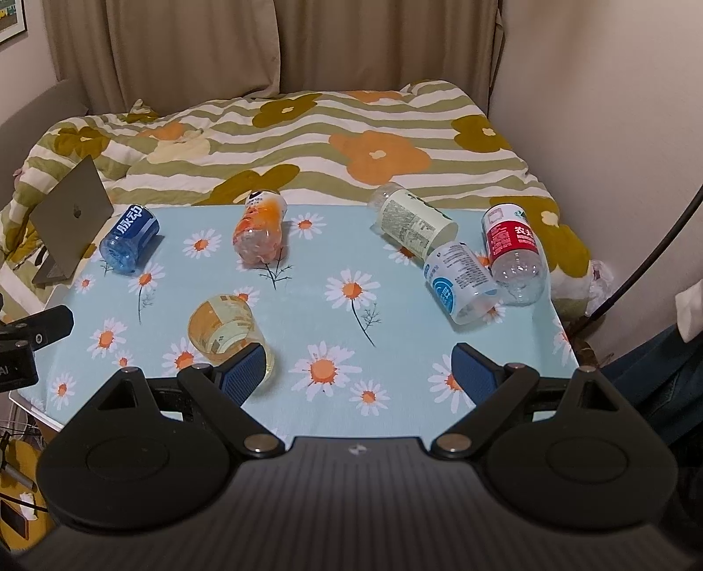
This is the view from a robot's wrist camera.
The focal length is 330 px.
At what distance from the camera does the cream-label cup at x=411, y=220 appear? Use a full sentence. The camera sees the cream-label cup at x=411, y=220 at a depth of 37.9 cm.
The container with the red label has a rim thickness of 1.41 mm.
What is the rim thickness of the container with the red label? Its rim thickness is 1.41 mm.
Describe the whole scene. Several clear plastic containers with coloured labels are scattered on a table with a light blue, daisy-patterned cover. Behind the table is a bed with striped, flowered bedding, and brown curtains hang beyond it. A black gripper reaches in from the bottom of the view.
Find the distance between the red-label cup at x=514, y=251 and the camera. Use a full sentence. The red-label cup at x=514, y=251 has a depth from the camera of 34.6 cm.
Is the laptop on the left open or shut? The laptop is open.
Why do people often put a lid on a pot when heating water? A lid keeps heat and steam in, so the water boils sooner.
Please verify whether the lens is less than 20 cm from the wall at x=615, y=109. no
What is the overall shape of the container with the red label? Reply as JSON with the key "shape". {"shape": "cylindrical"}
